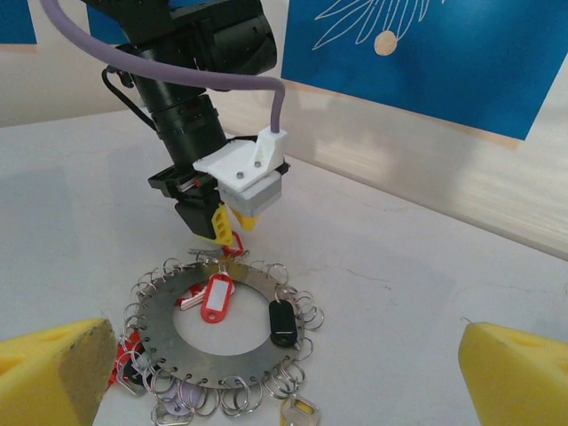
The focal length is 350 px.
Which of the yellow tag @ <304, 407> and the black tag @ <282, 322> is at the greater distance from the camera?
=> The black tag is the more distant one.
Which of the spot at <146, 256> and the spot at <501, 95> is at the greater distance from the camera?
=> The spot at <501, 95> is the more distant one.
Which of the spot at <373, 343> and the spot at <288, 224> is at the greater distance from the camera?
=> The spot at <288, 224> is the more distant one.
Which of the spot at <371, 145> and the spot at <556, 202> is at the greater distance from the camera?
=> The spot at <371, 145> is the more distant one.
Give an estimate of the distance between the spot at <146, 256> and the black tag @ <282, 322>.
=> My estimate is 16.5cm.
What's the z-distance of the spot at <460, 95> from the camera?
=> Maybe 50.0cm.
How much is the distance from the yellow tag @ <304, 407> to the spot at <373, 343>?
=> 9.0cm or so.
